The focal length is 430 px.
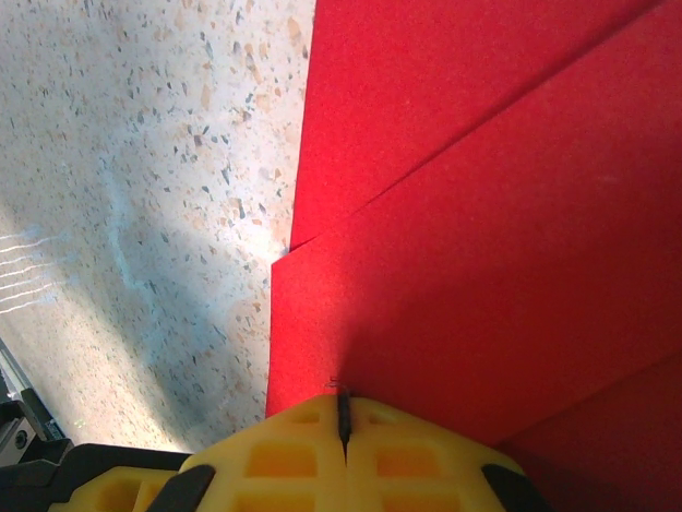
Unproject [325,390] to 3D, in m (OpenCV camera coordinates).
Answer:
(-0.003, 0.030, 0.096)

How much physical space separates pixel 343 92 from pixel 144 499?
12.0cm

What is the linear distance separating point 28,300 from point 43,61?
239 mm

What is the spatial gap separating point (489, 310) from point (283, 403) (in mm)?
68

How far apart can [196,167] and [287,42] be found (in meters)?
0.044

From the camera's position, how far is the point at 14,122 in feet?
0.677

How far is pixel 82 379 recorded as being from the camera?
27.8cm

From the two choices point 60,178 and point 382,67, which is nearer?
point 382,67

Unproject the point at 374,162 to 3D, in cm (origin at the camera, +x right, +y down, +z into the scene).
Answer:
(0.5, -1.5, 6.9)

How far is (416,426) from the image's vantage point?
74mm

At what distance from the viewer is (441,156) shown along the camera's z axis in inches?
2.39

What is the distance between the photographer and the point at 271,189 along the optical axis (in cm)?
9.0

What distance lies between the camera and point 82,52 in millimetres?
132

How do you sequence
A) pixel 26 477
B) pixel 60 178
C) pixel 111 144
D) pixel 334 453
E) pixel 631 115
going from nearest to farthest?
pixel 631 115 → pixel 334 453 → pixel 26 477 → pixel 111 144 → pixel 60 178

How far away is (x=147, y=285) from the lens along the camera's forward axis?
0.152 metres

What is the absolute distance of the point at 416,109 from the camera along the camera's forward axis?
61 millimetres

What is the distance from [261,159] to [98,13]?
75 millimetres

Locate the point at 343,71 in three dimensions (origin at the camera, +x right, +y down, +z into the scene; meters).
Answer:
(0.000, -0.029, 0.068)

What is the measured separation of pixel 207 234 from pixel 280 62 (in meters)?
0.052

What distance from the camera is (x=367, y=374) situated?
0.278 feet

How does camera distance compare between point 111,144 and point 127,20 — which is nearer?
point 127,20

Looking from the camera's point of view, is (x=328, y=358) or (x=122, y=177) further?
(x=122, y=177)

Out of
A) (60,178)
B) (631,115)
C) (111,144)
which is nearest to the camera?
(631,115)
